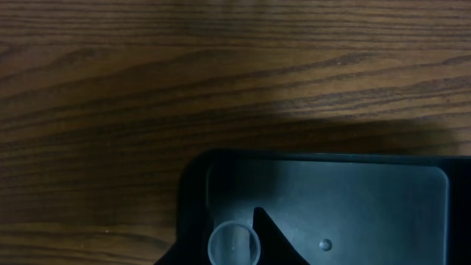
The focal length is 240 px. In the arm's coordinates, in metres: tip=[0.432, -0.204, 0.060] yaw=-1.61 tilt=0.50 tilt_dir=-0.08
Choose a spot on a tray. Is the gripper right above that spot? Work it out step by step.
Tray: pixel (353, 199)
Spot straight below the gripper: (230, 189)
Gap right in the picture ~ 0.084 m
Gap up in the picture ~ -0.005 m
Picture right, in the arm's axes = (cos(yaw), sin(yaw)) = (cos(-1.61), sin(-1.61)) = (-0.039, -0.999)
Picture up, in the arm's axes = (-sin(yaw), cos(yaw)) = (0.999, -0.039)
Move = gap right * picture right + gap up * picture up = 0.084 * (-0.039, -0.999) + (-0.005) * (0.999, -0.039) = (-0.008, -0.084) m
New position = tip + move = (0.432, -0.204) + (-0.008, -0.084) = (0.424, -0.288) m
Length of the move = sqrt((-0.008)**2 + (-0.084)**2) = 0.084 m
Lined up (within 0.02 m)? 0.084 >= 0.02, so no
